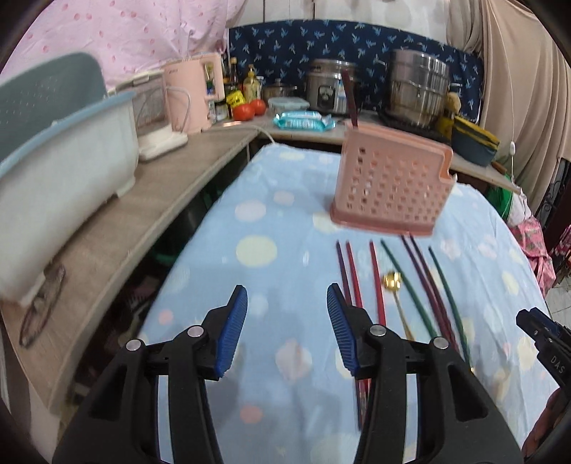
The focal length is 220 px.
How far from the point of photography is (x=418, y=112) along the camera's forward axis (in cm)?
65.4

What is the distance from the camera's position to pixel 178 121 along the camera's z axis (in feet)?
1.728

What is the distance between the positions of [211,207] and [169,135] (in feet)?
0.982

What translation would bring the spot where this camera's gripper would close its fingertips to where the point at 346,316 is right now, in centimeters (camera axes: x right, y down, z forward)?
(2.6, 0.2, -4.2)

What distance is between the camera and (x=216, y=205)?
14.41 inches

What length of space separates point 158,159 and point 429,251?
57.7 centimetres

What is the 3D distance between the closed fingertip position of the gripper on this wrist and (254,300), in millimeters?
115

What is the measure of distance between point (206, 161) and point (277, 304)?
324 millimetres

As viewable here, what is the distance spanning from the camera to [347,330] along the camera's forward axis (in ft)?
0.268

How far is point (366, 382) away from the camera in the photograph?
0.529ft

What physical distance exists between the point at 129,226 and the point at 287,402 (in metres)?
0.291

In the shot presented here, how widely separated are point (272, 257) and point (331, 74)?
2.721ft

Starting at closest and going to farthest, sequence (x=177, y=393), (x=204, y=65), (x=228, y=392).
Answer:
(x=177, y=393) → (x=228, y=392) → (x=204, y=65)

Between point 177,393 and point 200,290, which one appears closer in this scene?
point 177,393

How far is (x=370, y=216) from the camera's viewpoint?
31.0cm

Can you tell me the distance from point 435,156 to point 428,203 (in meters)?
0.079

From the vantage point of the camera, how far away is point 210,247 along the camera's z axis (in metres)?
0.288

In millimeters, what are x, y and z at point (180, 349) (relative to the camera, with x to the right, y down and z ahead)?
(-38, 42, 63)

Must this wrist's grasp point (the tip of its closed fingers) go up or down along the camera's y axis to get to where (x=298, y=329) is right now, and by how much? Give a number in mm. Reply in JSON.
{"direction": "down", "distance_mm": 65}

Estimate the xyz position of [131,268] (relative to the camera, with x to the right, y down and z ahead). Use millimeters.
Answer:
(-186, 44, 215)

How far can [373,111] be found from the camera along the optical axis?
1.046 m

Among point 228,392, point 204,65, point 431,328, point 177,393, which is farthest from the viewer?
point 204,65

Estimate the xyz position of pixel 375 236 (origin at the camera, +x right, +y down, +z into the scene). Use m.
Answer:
(0.135, 0.008, 0.313)

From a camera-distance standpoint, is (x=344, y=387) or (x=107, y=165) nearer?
(x=344, y=387)

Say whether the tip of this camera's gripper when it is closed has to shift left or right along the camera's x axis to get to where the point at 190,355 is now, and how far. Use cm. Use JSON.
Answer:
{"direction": "left", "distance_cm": 3.3}

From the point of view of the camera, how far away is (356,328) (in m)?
0.079
